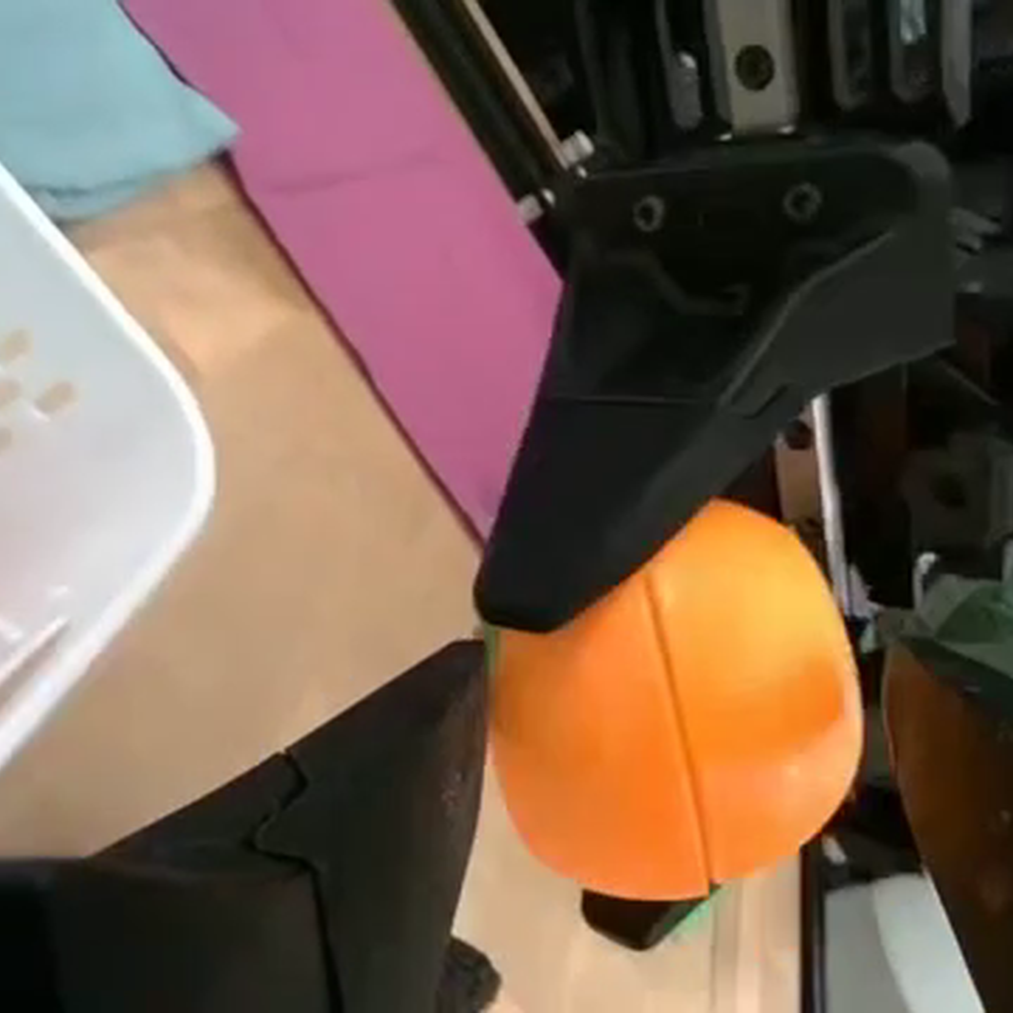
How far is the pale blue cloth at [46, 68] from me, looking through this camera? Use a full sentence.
The distance from the camera to the pale blue cloth at [46, 68] is 28.0cm.
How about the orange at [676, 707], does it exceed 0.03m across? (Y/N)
Y
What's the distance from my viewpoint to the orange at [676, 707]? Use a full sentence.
In camera coordinates, the orange at [676, 707] has a depth of 10.8cm.
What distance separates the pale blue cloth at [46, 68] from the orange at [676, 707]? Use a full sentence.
Measured point to point, the pale blue cloth at [46, 68] and the orange at [676, 707] are 29.6cm apart.
